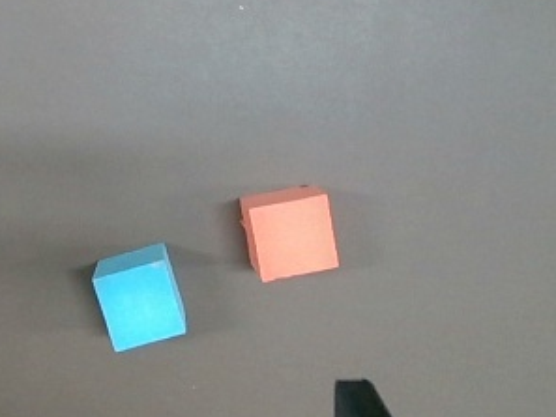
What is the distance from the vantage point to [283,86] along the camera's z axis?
607mm

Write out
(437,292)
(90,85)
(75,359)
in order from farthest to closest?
1. (437,292)
2. (75,359)
3. (90,85)

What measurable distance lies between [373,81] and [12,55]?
302 millimetres

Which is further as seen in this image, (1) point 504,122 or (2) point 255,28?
(1) point 504,122

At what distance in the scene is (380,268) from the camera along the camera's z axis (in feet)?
2.132

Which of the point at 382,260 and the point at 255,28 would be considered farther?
the point at 382,260

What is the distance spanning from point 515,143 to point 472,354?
0.616ft

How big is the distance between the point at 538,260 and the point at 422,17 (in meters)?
0.234

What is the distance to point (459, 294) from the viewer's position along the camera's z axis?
26.20 inches

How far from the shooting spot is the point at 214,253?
0.624 m

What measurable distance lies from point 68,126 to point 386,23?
27.9 cm

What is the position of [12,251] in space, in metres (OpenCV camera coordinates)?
(-0.224, 0.037, 0.595)

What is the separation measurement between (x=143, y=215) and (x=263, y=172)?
10.7 centimetres

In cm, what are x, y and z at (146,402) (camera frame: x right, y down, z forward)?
(-11.5, 16.8, 63.9)

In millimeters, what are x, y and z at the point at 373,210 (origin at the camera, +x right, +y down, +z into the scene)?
(79, 0, 639)

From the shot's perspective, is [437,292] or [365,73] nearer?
[365,73]

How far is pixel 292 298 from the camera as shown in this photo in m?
0.642

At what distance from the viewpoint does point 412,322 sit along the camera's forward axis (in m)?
0.663

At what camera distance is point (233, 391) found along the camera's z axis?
649 mm

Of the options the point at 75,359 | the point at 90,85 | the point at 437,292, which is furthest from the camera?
the point at 437,292

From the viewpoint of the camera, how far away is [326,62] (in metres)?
0.609

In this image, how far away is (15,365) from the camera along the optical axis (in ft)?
2.012

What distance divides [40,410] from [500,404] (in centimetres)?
40.3
